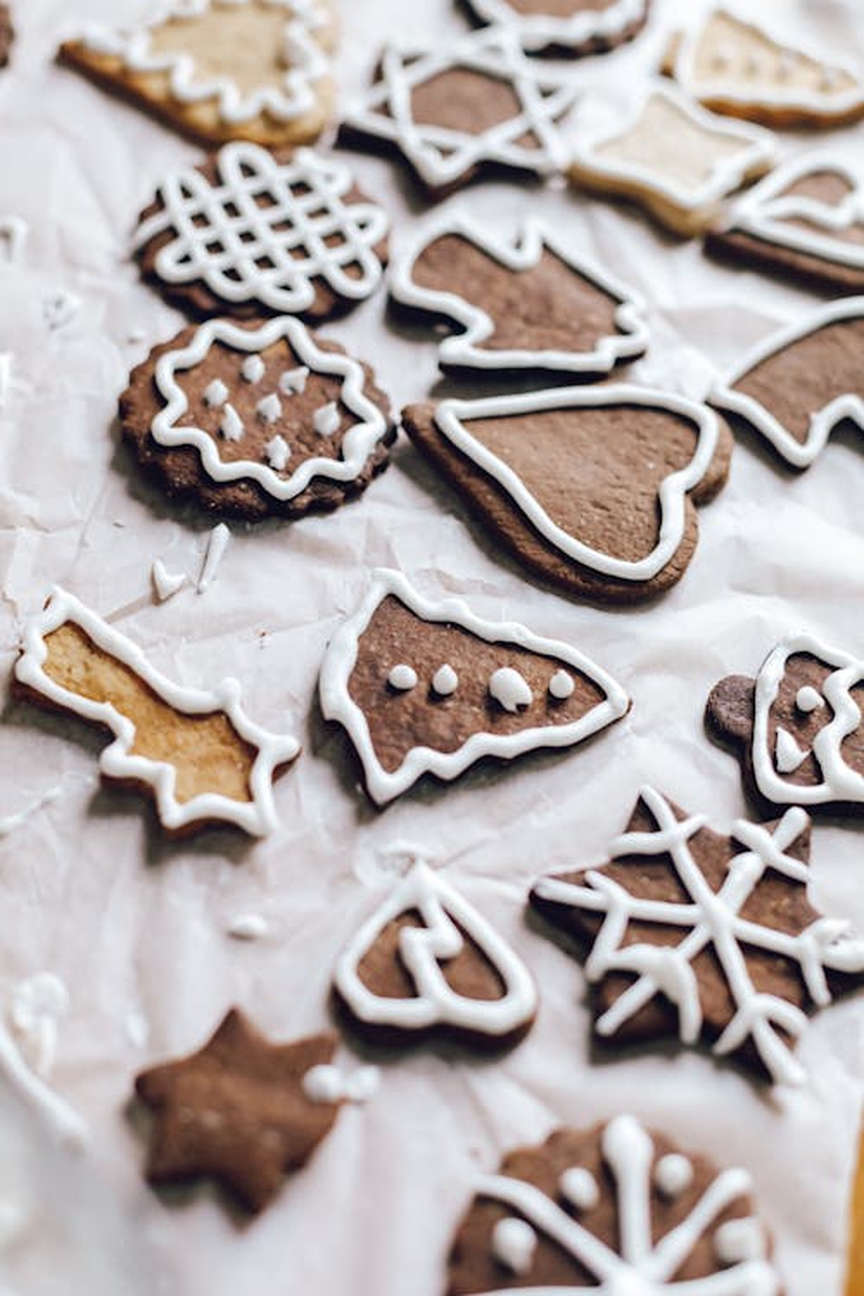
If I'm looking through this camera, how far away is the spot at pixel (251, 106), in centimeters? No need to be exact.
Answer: 58 centimeters
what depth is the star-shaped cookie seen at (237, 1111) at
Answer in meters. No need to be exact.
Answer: 0.42 meters
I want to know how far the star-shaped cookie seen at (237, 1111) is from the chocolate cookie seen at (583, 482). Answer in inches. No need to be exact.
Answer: 7 inches
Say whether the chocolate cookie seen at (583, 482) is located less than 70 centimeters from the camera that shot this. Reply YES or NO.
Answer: YES
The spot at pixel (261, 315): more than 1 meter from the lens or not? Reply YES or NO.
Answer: NO
